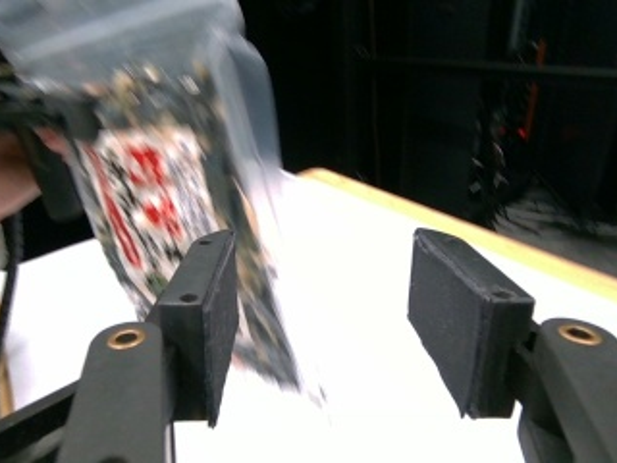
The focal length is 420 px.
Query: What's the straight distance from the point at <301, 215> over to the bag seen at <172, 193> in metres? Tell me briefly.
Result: The Euclidean distance from the point at <301, 215> to the bag seen at <172, 193> measures 0.426 m.
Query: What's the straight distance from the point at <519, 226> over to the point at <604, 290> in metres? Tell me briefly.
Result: The Euclidean distance from the point at <519, 226> to the point at <604, 290> measures 1.578 m.
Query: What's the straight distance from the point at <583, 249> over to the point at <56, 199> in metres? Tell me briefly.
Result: The Euclidean distance from the point at <583, 249> to the point at <56, 199> measures 1.907 m.
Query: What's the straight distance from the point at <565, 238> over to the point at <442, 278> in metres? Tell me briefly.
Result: The Euclidean distance from the point at <565, 238> to the point at <442, 278> measures 2.002 m.
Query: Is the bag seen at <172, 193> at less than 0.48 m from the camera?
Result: yep
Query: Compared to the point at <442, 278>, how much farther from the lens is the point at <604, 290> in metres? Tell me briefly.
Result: In this image, the point at <604, 290> is behind the point at <442, 278> by roughly 0.363 m.
